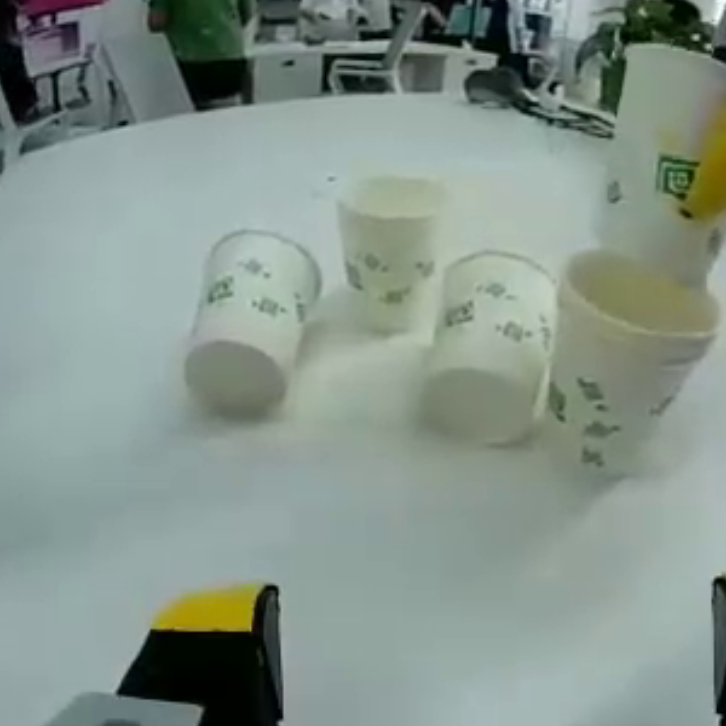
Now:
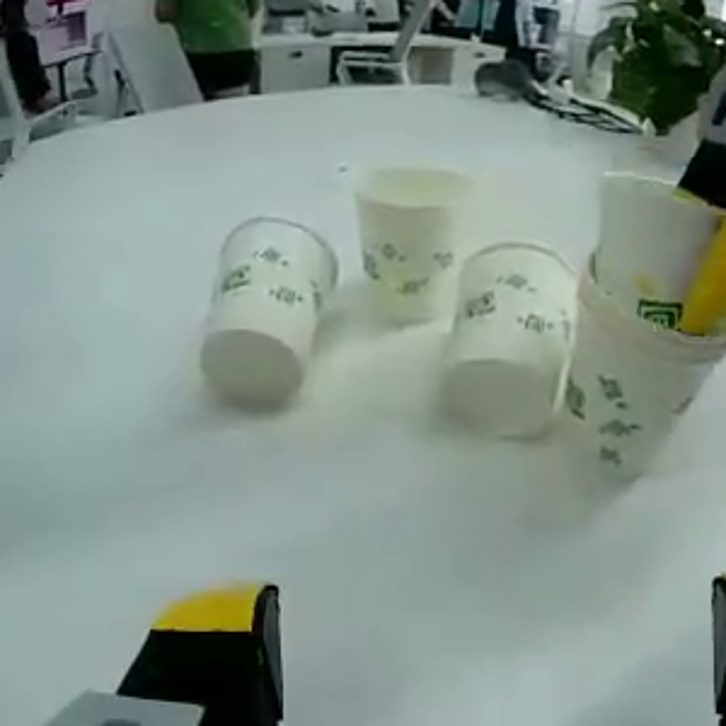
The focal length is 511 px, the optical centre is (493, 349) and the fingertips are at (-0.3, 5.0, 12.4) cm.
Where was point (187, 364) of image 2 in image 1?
[173, 375]
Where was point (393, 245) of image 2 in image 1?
[375, 255]
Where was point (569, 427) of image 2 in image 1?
[551, 430]
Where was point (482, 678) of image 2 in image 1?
[468, 680]
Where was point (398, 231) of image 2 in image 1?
[380, 241]
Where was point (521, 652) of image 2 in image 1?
[506, 653]
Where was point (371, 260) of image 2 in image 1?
[354, 270]
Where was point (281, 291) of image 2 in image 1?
[264, 302]
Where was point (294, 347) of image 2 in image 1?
[276, 358]
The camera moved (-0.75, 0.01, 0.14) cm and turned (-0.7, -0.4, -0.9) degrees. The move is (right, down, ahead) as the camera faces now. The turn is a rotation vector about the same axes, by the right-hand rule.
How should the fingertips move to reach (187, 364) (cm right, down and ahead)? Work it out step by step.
Match in image 1: (173, 375)
Lens distortion: too large to triangulate
Estimated depth: about 25.8 cm
Right of the camera: about -17.7 cm
Down from the camera: about 0.9 cm
From the fingertips = (right, down, depth) - fingertips = (-17.7, 0.9, 25.8) - (-0.3, 5.0, 12.4) = (-17.4, -4.1, 13.4) cm
Between the fingers? no
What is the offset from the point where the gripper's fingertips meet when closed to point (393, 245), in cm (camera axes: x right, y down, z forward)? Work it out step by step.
Match in image 1: (375, 255)
Lens distortion: too large to triangulate
Estimated depth: about 28.3 cm
Right of the camera: about -5.7 cm
Down from the camera: about -5.9 cm
From the fingertips = (right, down, depth) - fingertips = (-5.7, -5.9, 28.3) - (-0.3, 5.0, 12.4) = (-5.4, -10.9, 15.9) cm
Between the fingers? no
